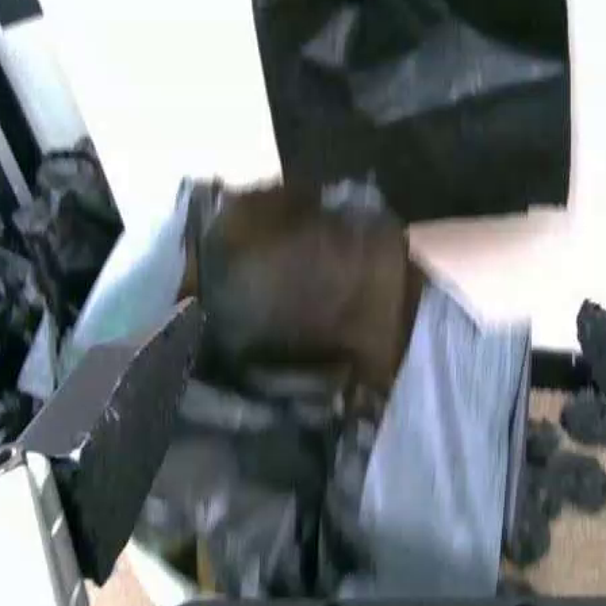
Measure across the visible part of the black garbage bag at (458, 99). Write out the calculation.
Physical span ~ 32.5 cm
Edges: (269, 99), (568, 99)
Span in the image = 568 - 269 = 299 px
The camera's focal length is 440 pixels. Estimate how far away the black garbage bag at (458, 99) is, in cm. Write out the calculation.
Distance = focal length * physical span / span in the image = 440 * 32.5 / 299 = 47.8 cm
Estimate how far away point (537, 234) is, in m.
0.536
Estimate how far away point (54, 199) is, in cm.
91.0
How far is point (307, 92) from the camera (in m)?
0.506
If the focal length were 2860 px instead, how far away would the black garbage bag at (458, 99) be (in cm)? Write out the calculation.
Distance = focal length * physical span / span in the image = 2860 * 32.5 / 299 = 310.9 cm
